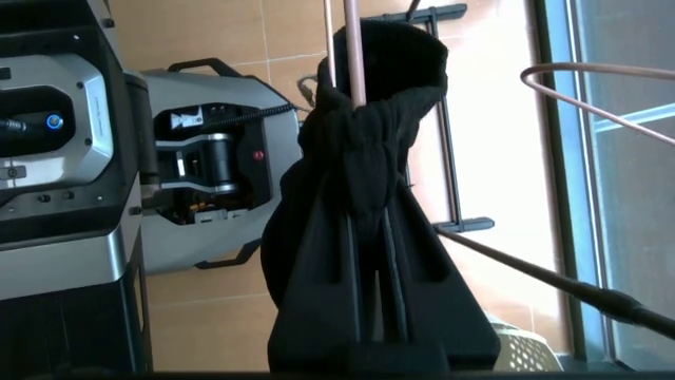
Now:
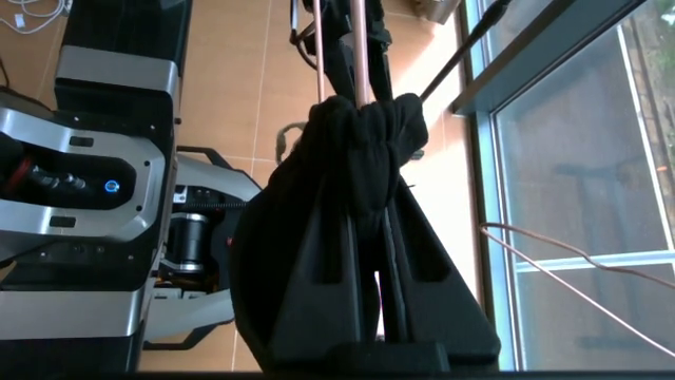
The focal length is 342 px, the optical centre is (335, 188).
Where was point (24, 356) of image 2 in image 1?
[18, 313]
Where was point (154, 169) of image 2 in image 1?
[92, 91]
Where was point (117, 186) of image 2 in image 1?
[60, 120]
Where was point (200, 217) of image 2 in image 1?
[223, 136]
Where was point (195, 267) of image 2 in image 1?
[230, 187]
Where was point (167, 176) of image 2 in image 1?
[113, 97]
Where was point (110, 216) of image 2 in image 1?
[59, 157]
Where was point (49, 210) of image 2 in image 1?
out of view
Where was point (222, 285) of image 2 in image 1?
[259, 200]
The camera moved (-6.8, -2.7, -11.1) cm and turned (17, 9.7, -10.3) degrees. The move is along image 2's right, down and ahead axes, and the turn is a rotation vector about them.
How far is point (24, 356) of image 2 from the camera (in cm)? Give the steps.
Same point in image 1: (18, 313)
Lens distortion: small
Corrected for the turn = (18, 313) rotated by (-17, -9.7, 10.3) degrees = (-223, 399)
Disparity in x = -223 - 24 = -247 px
Pixels from centre = -223 - 335 = -558 px
Depth = (focal length * move right - pixels from centre * move ahead) / disparity = (342 * (-6.8) - (-558) * (-11.1)) / (-247) = (-2325.6 - 6193.8) / (-247) = -8519.4 / (-247) = 34.5 cm
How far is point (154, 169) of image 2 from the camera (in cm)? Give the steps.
Same point in image 1: (92, 91)
Lens distortion: small
Corrected for the turn = (92, 91) rotated by (-17, -9.7, 10.3) degrees = (27, 139)
Disparity in x = 27 - 154 = -127 px
Pixels from centre = 27 - 335 = -308 px
Depth = (focal length * move right - pixels from centre * move ahead) / disparity = (342 * (-6.8) - (-308) * (-11.1)) / (-127) = (-2325.6 - 3418.8) / (-127) = -5744.4 / (-127) = 45.2 cm
